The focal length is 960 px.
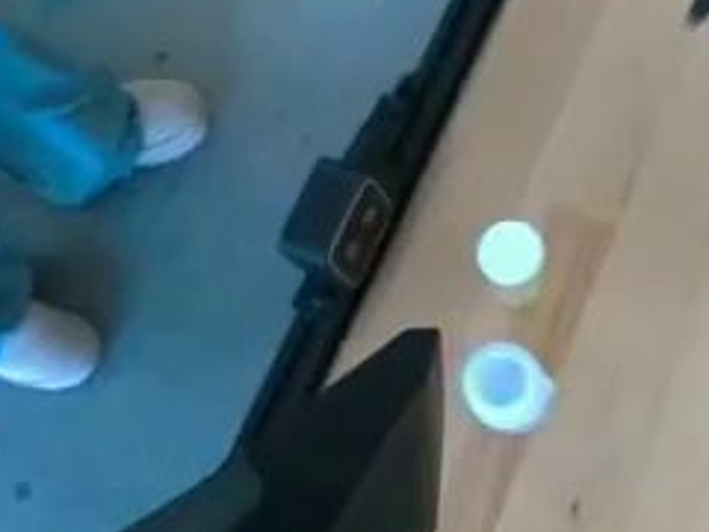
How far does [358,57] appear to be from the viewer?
55.54 inches

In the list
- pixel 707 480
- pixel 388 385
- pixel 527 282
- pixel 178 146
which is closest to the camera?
pixel 388 385

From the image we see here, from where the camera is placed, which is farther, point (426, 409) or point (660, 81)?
point (660, 81)

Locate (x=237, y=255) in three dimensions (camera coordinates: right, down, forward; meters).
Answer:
(-0.156, -0.017, 1.379)

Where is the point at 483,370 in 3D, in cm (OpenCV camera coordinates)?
(5.2, 4.2, 38.0)

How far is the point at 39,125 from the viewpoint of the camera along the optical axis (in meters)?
1.198

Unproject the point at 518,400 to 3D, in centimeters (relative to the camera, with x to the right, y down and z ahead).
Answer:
(6.6, 5.3, 37.4)

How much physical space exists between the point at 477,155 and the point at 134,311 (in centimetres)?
99.8

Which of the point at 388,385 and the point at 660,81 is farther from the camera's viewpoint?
the point at 660,81

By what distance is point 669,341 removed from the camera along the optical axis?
42.3 centimetres

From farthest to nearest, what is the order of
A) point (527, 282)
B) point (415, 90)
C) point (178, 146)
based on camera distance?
1. point (178, 146)
2. point (415, 90)
3. point (527, 282)

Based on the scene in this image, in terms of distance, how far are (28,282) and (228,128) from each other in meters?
0.347

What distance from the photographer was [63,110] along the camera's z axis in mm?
1216

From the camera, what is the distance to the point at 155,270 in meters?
1.403

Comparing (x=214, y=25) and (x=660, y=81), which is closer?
(x=660, y=81)

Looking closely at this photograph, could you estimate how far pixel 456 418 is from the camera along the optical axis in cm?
43.9

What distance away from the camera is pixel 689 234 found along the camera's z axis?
43.2 centimetres

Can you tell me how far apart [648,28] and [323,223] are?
198mm

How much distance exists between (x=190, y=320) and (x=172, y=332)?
0.093ft

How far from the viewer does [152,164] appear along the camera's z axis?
1.443 metres

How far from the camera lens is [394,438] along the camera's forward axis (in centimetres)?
7.8

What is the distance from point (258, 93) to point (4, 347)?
1.591 ft

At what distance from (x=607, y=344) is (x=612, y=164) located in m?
0.089
